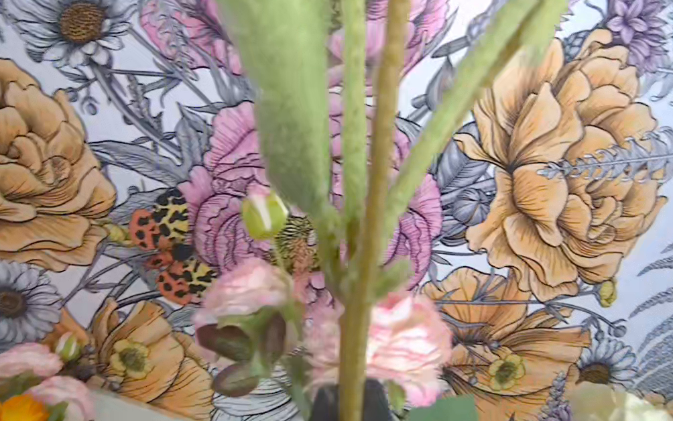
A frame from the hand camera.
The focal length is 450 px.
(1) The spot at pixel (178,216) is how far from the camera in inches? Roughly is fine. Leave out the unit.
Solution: 23
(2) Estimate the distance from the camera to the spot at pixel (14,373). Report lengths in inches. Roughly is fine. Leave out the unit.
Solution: 22
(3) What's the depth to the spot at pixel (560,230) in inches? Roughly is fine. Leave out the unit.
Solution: 24
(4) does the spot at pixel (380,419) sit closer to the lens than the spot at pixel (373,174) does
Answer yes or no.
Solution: no
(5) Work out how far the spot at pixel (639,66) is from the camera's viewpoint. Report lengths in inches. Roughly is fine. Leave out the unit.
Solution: 21
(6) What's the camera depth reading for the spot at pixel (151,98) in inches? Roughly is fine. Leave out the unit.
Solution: 20
